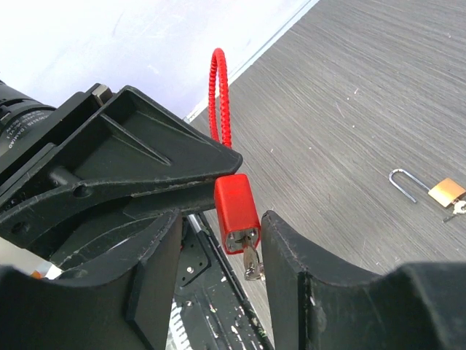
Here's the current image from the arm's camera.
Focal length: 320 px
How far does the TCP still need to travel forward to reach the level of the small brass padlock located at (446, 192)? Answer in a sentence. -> Moving straight along its axis, the tool tip reaches the level of the small brass padlock located at (446, 192) after 0.140 m.
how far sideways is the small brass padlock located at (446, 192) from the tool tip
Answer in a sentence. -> The TCP must translate sideways to align with the small brass padlock located at (446, 192), by 0.264 m to the right.
